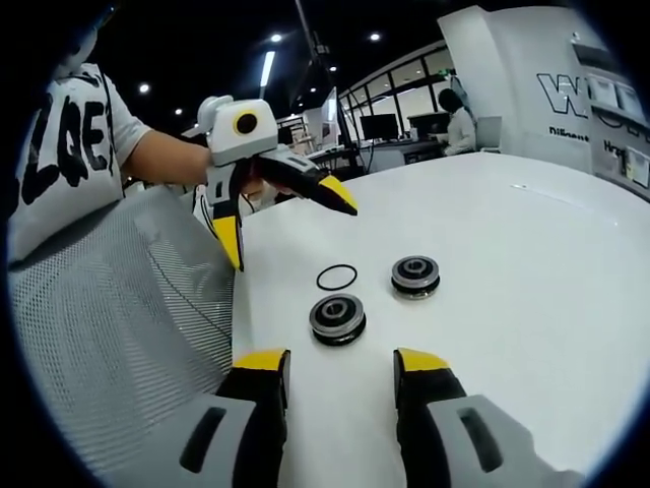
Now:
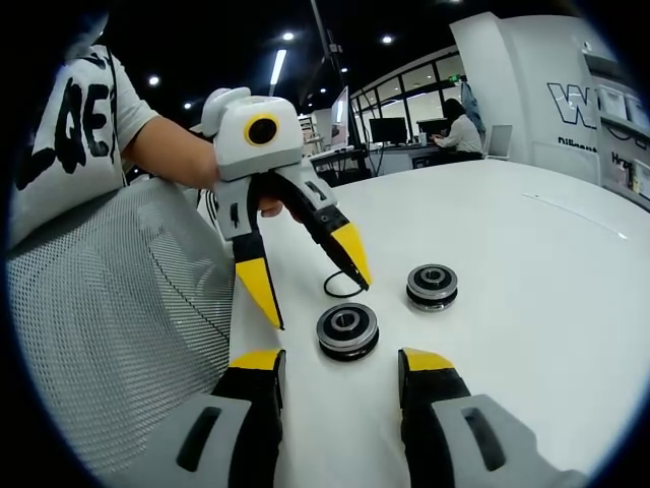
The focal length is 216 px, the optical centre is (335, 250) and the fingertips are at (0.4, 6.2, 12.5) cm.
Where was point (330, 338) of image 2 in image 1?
[321, 325]
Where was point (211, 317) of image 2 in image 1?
[213, 318]
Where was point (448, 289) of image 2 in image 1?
[430, 277]
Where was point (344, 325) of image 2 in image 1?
[334, 313]
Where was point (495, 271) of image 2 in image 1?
[477, 261]
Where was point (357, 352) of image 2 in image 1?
[347, 337]
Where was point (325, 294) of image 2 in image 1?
[317, 287]
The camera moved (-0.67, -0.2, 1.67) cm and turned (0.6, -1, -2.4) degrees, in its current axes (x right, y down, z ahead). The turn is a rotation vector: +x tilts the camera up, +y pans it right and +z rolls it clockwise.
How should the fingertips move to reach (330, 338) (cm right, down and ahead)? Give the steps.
In image 1: (321, 325)
Lens distortion: too large to triangulate
Estimated depth ≈ 13.2 cm
Right of the camera ≈ -0.3 cm
Down from the camera ≈ 5.7 cm
From the fingertips = (right, down, depth) - fingertips = (-0.3, 5.7, 13.2) - (0.4, 6.2, 12.5) = (-0.7, -0.5, 0.7) cm
Between the fingers? maybe
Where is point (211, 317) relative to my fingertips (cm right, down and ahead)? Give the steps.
In image 1: (213, 318)
Lens distortion: too large to triangulate
Estimated depth ≈ 18.8 cm
Right of the camera ≈ -12.8 cm
Down from the camera ≈ 7.0 cm
From the fingertips = (right, down, depth) - fingertips = (-12.8, 7.0, 18.8) - (0.4, 6.2, 12.5) = (-13.2, 0.8, 6.3) cm
Between the fingers? no
